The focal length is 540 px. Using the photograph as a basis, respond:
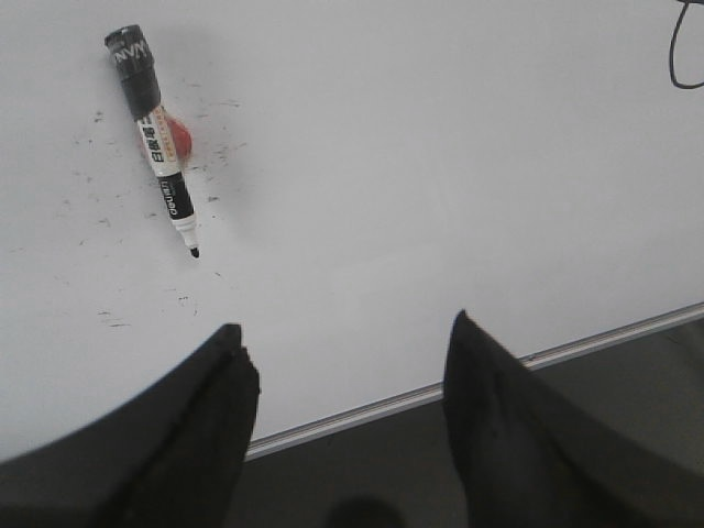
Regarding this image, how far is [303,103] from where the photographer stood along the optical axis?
34.0 cm

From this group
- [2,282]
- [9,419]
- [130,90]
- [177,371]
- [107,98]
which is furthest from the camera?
[9,419]

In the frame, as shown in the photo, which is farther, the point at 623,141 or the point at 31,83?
the point at 623,141

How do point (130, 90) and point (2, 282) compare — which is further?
point (2, 282)

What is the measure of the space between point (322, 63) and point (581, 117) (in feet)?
0.62

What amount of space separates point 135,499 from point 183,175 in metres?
0.29

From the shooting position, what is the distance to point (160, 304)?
0.38 m

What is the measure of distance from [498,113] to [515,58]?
36 mm

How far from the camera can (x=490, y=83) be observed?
0.36 metres

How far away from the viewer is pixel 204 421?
8.9 centimetres

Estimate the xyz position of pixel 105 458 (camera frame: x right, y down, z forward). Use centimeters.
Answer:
(-3.1, 2.7, 6.8)

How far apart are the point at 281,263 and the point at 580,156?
23.3 centimetres

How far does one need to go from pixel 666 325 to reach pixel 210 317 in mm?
397

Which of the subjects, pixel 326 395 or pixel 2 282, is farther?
pixel 326 395

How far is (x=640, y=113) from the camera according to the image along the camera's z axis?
394mm

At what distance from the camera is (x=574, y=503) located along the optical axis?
0.07 meters

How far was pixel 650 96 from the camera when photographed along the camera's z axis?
1.277 ft

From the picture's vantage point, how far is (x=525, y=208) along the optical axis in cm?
40.9

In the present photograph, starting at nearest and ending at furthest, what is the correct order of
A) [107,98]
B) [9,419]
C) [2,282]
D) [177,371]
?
[177,371], [107,98], [2,282], [9,419]

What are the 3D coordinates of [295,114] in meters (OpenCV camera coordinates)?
(-0.037, -0.079, 0.342)

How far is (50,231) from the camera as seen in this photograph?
341mm

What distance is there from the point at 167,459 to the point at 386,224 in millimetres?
324

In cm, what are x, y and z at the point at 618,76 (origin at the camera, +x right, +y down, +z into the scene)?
(18.5, -11.3, 37.8)
